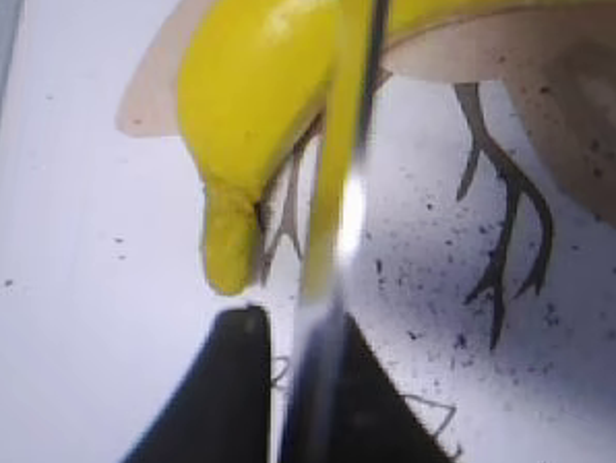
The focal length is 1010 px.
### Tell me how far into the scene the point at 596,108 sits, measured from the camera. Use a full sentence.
The point at 596,108 has a depth from the camera of 0.215 m.

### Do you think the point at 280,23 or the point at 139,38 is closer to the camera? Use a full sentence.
The point at 280,23 and the point at 139,38 differ in depth, and the closer of them is the point at 280,23.

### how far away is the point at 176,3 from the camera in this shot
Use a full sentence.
From the lens, the point at 176,3 is about 0.231 m away.

